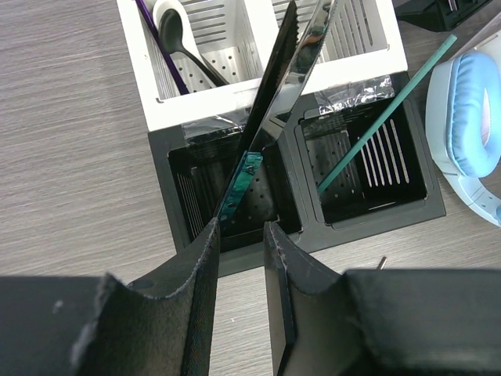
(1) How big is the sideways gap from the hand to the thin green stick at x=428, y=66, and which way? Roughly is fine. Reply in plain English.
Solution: The off-center distance of the thin green stick at x=428, y=66 from the gripper centerline is 12 cm to the right.
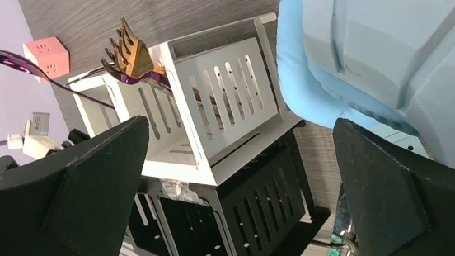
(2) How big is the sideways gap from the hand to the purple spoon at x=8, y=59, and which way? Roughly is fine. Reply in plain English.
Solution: The off-center distance of the purple spoon at x=8, y=59 from the gripper centerline is 22 cm to the left.
